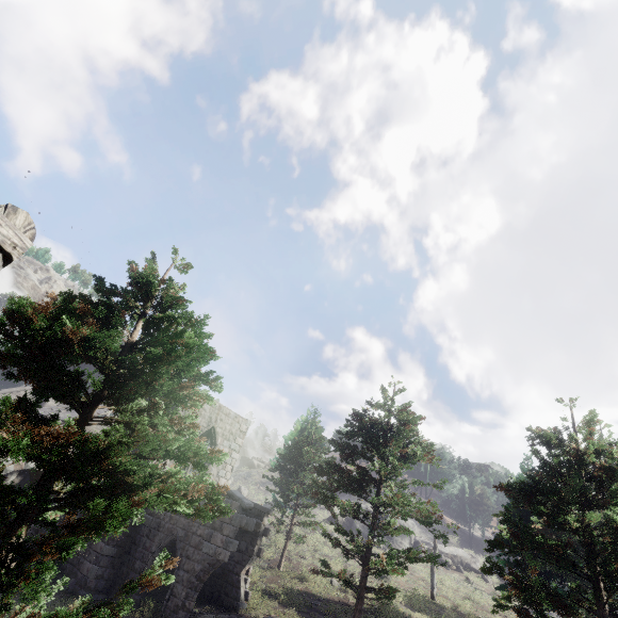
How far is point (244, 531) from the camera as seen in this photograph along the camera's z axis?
17.6 m

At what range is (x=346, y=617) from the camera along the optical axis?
17671 mm

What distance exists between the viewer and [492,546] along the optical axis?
9.50m

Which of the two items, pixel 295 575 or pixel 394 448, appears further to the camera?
pixel 295 575

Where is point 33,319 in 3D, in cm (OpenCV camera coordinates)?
(-446, 17, 563)

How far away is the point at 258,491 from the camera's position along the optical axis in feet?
211

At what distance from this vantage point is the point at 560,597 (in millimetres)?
8473

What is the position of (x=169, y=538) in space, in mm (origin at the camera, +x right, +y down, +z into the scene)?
(-6214, 10332, 15611)

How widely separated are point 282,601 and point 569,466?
52.5 feet

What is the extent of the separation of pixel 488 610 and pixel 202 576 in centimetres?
2696

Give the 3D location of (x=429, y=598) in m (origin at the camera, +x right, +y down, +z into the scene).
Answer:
(9.24, 22.04, 26.12)

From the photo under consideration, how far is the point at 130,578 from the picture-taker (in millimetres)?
15509

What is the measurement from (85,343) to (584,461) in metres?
12.2

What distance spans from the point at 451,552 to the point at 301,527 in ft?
72.6

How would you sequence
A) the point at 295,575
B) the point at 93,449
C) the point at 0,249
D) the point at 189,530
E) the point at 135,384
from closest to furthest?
the point at 0,249, the point at 93,449, the point at 135,384, the point at 189,530, the point at 295,575

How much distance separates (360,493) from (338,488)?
3.92 feet

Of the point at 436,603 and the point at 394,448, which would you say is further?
the point at 436,603

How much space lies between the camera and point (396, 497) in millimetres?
14352

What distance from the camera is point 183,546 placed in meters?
15.1

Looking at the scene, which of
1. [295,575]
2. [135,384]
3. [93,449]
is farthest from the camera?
[295,575]

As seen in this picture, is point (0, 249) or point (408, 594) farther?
point (408, 594)

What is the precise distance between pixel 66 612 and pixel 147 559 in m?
12.4

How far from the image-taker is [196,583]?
45.4 ft
